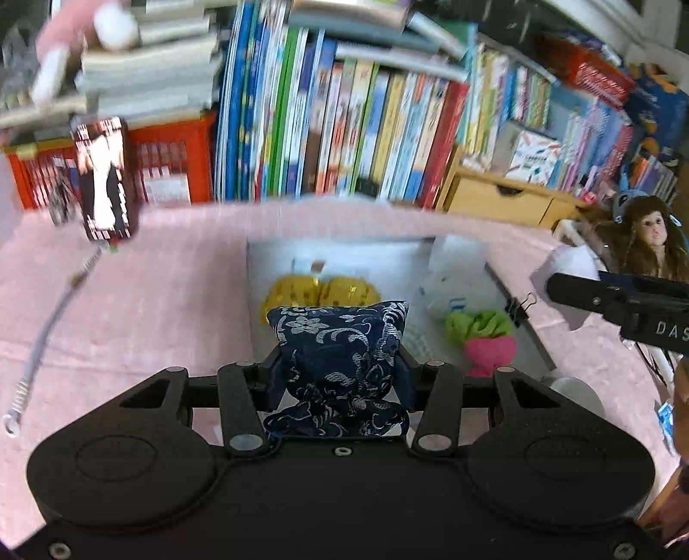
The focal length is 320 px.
For the spot at column 500, row 186 and the spot at column 247, row 418, how much farther from the camera is the first?
1: 10.7 in
2: 6.6 in
3: 17.2 in
-> 3
For the spot at column 266, row 110 and the spot at column 210, row 283, how much farther from the camera is the first?
1: 2.0 in
2: 0.9 in
3: 9.3 in
4: 4.3 in
-> 1
For the spot at column 414, row 161 and the spot at column 595, row 287, how much farther from the camera is the first?
1: 9.0 in
2: 22.3 in
3: 5.7 in
4: 14.1 in
-> 4
What's the depth to the spot at column 479, row 223?
1: 4.4 in
2: 9.6 in
3: 20.6 in
-> 3
What's the straight distance from the spot at column 266, row 110 over to the spot at column 595, row 287?
1: 24.7 in
2: 15.9 in
-> 2
Checking: how far is the spot at column 247, row 418 from the spot at column 210, row 283?
1: 5.9 in
2: 1.7 in
3: 11.2 in
4: 3.1 in
-> 3
